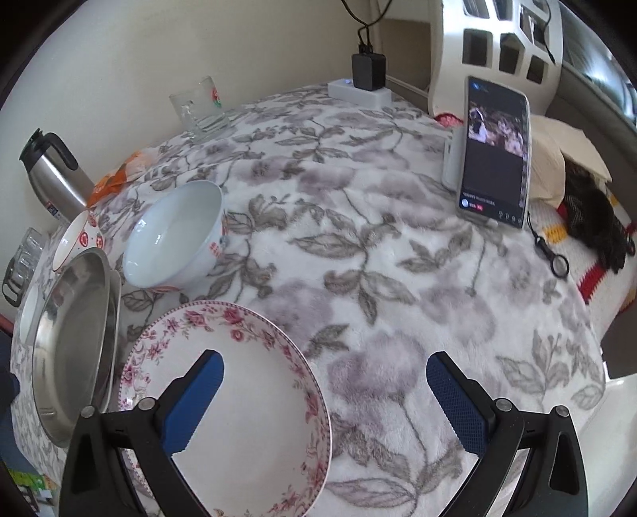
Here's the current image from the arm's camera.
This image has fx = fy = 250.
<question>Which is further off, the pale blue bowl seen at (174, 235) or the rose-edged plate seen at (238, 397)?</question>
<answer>The pale blue bowl</answer>
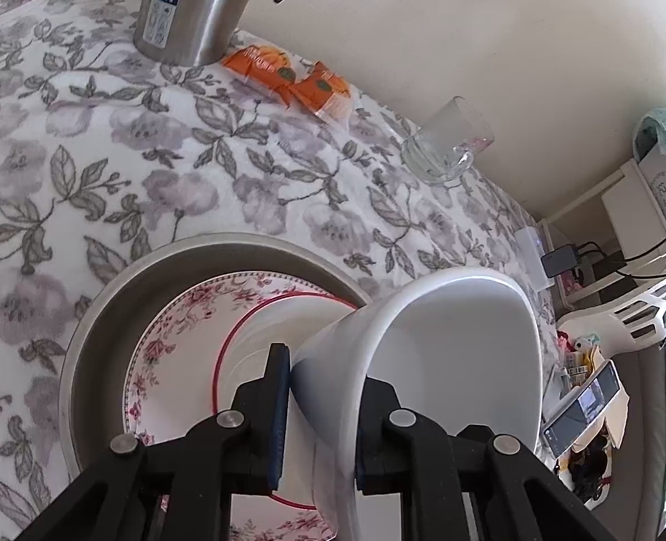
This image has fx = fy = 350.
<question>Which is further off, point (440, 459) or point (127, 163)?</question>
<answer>Point (127, 163)</answer>
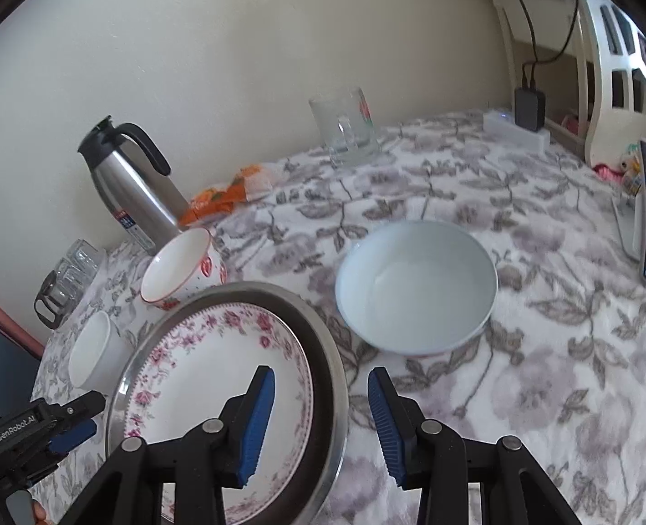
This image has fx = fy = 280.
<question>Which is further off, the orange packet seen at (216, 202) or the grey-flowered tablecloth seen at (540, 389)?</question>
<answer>The orange packet</answer>
